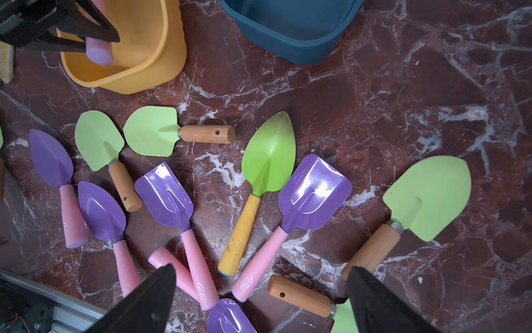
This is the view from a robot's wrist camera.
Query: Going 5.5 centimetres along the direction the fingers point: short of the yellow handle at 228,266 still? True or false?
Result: True
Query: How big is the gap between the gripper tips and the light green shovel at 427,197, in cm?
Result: Roughly 25 centimetres.
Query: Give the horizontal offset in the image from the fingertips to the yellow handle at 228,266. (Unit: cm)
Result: Should be 4 centimetres to the left.
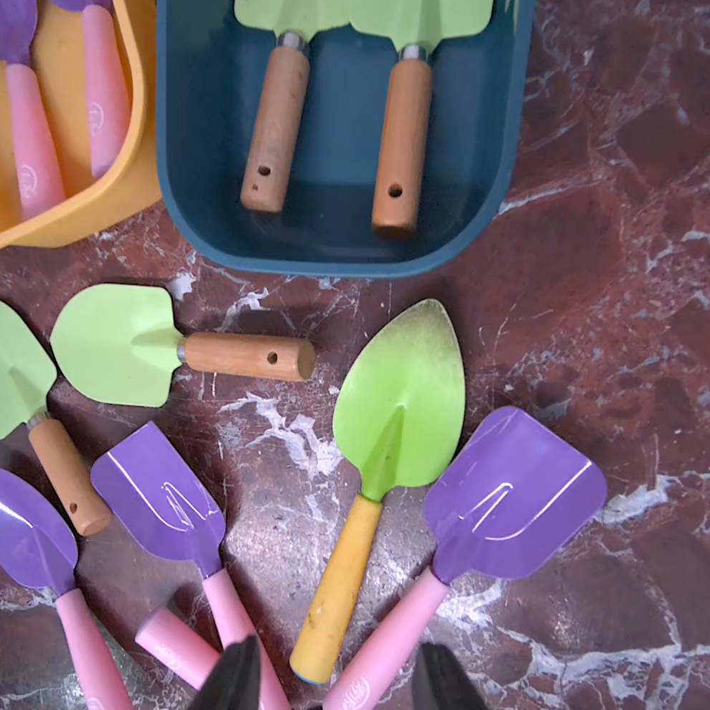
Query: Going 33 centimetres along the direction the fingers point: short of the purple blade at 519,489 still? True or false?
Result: False
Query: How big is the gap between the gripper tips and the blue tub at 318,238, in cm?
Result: Roughly 23 centimetres.
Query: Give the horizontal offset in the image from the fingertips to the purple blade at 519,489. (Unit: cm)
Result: Should be 10 centimetres to the right.
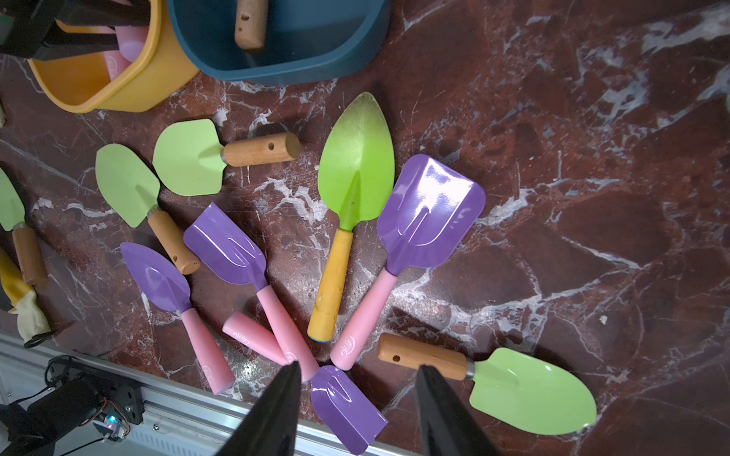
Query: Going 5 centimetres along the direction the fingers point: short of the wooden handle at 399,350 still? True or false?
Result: True
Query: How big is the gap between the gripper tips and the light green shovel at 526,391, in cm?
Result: Roughly 23 centimetres.
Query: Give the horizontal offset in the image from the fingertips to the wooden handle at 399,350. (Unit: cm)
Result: Should be 4 centimetres to the right.
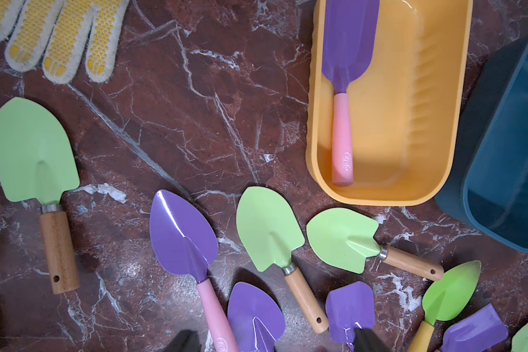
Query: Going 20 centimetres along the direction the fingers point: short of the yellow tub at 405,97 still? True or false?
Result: True
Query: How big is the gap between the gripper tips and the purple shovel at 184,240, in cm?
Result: Roughly 23 centimetres.
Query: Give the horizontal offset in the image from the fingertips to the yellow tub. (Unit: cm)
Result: Should be 17 centimetres to the right.
